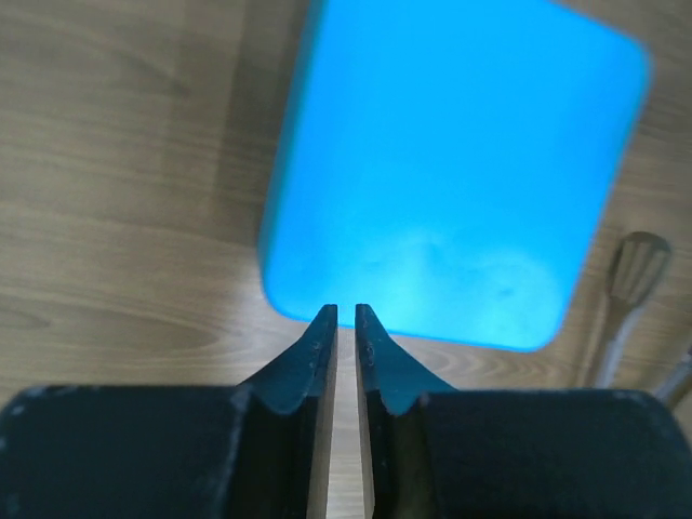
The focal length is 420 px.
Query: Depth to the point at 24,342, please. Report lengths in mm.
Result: The estimated depth of the point at 24,342 from the camera is 245 mm.
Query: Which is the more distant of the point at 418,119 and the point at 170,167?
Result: Between the point at 170,167 and the point at 418,119, the one that lies farther from the camera is the point at 170,167.
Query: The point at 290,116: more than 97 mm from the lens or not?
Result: yes
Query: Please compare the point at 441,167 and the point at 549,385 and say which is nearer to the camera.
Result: Between the point at 441,167 and the point at 549,385, the lens is nearest to the point at 441,167.
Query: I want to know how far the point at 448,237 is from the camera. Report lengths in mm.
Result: In this image, the depth of the point at 448,237 is roughly 221 mm.
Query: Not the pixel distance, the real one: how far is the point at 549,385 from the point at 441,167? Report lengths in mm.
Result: Going straight from the point at 549,385 to the point at 441,167 covers 238 mm.
